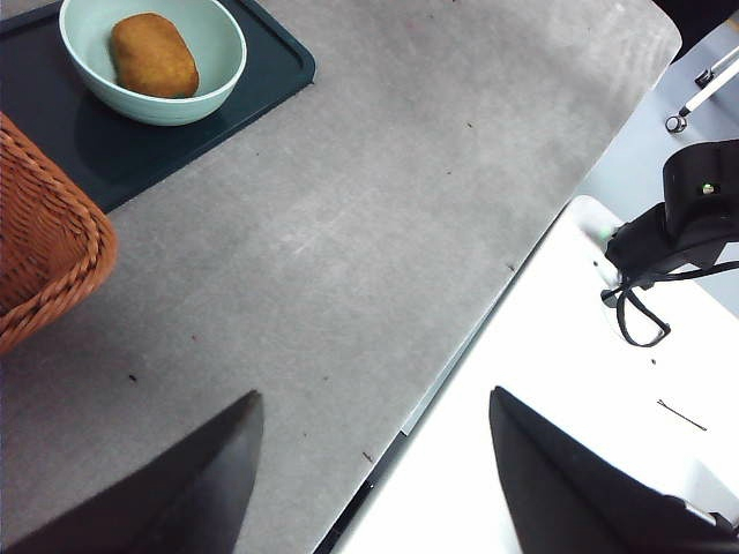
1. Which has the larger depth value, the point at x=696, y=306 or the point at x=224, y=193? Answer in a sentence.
The more distant is the point at x=696, y=306.
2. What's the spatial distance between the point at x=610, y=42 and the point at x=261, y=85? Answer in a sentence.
My estimate is 518 millimeters.
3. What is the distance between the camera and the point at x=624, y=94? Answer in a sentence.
I'd estimate 678 millimeters.
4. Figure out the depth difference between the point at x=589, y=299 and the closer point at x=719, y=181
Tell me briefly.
Close to 88 millimeters.
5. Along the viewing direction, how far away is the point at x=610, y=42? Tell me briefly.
720 millimeters.
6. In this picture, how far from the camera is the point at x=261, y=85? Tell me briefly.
About 456 millimeters from the camera.
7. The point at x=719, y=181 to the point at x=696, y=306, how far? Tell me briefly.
roughly 190 millimeters
